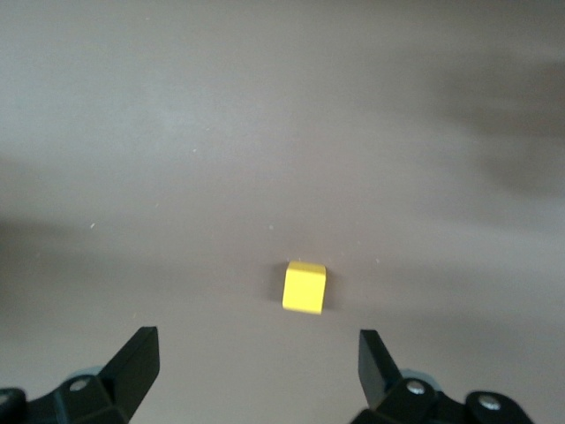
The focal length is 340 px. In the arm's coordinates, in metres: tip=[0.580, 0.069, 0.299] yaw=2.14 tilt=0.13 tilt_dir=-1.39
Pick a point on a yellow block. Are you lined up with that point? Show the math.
Yellow block: pixel (305, 282)
Spot straight below the gripper: (301, 241)
Gap right in the picture ≈ 0.007 m
Gap up in the picture ≈ -0.043 m
Picture right, in the arm's axes = (cos(yaw), sin(yaw)) = (cos(2.14), sin(2.14)) = (-0.539, 0.842)
Picture up, in the arm's axes = (-sin(yaw), cos(yaw)) = (-0.842, -0.539)
Move = gap right × picture right + gap up × picture up = 0.007 × (-0.539, 0.842) + (-0.043) × (-0.842, -0.539) = (0.032, 0.029) m
Goal = tip + move = (0.580, 0.069) + (0.032, 0.029) = (0.612, 0.098) m
Length of the move = √(0.032² + 0.029²) = 0.043 m
Lined up (within 0.02 m)? 0.043 ≥ 0.02, so no
